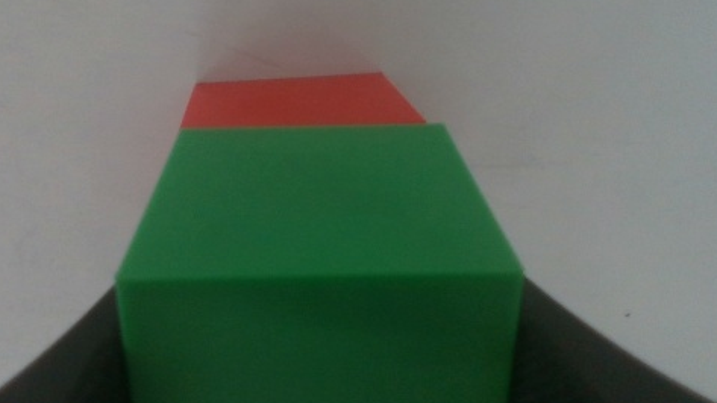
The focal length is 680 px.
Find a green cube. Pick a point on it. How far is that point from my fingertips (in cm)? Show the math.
Where the fingertips would meet: at (329, 309), depth ~ 11.9 cm
Green cube: at (319, 282), depth ~ 9.1 cm
Ahead = object depth - fingertip depth = 9.1 - 11.9 = -2.8 cm
Right of the fingertips ~ -0.2 cm
Down from the fingertips ~ -1.0 cm
Straight-line distance = sqrt(ahead**2 + right**2 + down**2) = sqrt((-2.8)**2 + (-0.2)**2 + (-1.0)**2) = 3.0 cm
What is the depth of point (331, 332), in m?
0.09
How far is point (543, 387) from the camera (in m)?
0.09
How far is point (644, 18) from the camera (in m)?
0.18
